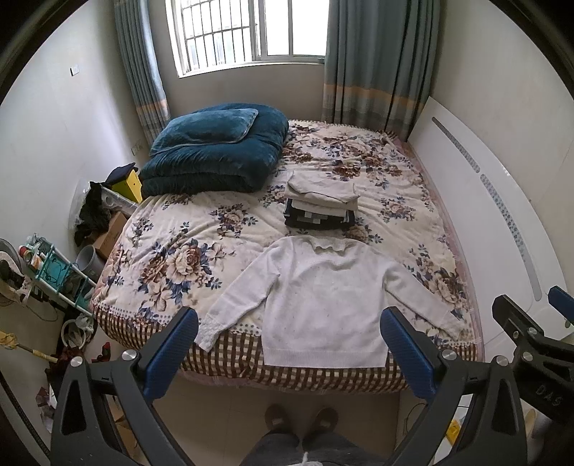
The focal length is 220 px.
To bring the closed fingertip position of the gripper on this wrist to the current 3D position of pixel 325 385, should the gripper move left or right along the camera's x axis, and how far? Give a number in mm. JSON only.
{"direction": "right", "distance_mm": 150}

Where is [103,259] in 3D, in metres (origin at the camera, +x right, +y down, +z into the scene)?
(-1.312, 0.115, 1.185)

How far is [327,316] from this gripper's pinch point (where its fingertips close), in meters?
0.69

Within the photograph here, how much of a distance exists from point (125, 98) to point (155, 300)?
1978 mm

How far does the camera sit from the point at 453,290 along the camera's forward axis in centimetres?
77.1

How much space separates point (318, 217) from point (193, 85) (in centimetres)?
171.1

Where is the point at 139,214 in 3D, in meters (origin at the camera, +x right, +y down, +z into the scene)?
(-0.835, -0.168, 1.062)

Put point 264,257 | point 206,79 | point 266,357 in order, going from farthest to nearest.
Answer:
point 206,79, point 264,257, point 266,357

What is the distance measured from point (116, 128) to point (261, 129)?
1480mm

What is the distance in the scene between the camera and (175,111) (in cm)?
168.3

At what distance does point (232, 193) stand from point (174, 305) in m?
0.63

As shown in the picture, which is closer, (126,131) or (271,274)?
(271,274)

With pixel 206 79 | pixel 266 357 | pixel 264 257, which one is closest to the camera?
pixel 266 357

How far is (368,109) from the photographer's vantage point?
4.651 ft

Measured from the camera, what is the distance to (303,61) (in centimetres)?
131.2

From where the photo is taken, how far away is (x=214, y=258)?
90.4cm

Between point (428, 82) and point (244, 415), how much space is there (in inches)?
100.56

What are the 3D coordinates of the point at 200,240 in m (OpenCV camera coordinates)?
(-0.383, -0.013, 0.948)

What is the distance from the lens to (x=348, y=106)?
4.668 feet

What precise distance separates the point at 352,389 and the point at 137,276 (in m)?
1.02

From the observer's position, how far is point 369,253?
89.6 centimetres

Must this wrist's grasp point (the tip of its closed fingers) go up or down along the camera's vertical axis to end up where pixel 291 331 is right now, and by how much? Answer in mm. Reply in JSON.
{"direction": "down", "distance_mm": 273}

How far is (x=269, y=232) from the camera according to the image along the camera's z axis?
0.99 meters

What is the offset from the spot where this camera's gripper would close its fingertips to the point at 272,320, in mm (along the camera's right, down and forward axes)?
(-39, 236, 608)

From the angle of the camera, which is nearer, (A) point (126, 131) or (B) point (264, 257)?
(B) point (264, 257)

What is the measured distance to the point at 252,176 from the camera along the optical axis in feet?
3.34
